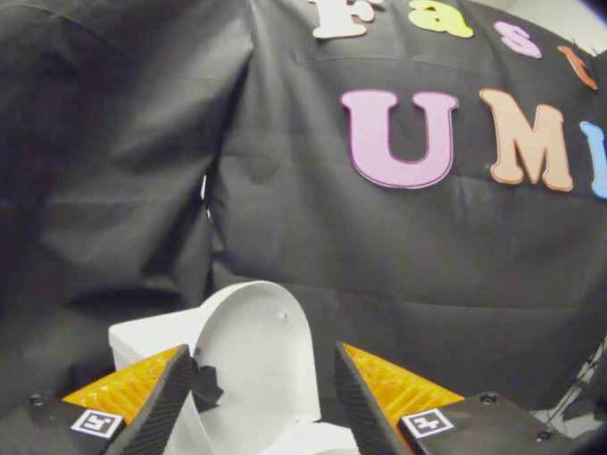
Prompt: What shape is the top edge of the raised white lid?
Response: The top edge of the raised white lid is rounded.

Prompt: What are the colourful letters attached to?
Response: They are attached to a dark, wrinkled sheet hanging in the background.

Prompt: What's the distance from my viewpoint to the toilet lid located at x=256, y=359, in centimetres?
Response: approximately 45.6 cm

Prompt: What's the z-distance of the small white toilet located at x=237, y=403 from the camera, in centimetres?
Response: approximately 39.4 cm

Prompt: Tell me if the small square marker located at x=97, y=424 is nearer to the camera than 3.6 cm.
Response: no

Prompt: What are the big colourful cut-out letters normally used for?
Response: They are normally used to spell out words on a display or decoration.

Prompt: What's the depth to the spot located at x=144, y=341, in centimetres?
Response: approximately 31.4 cm

